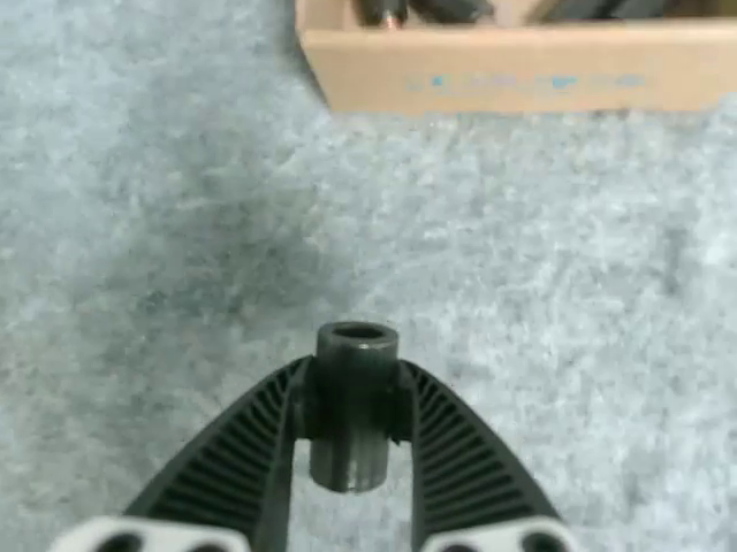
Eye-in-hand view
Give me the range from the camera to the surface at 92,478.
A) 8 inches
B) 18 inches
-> A
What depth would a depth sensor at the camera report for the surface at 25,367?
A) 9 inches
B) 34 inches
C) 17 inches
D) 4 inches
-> A
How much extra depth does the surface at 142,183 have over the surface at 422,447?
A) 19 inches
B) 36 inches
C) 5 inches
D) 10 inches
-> C
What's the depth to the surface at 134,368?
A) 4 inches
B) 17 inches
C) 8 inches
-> C
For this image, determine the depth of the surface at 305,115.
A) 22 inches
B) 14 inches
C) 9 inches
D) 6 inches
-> C
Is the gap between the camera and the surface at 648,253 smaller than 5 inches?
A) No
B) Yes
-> A
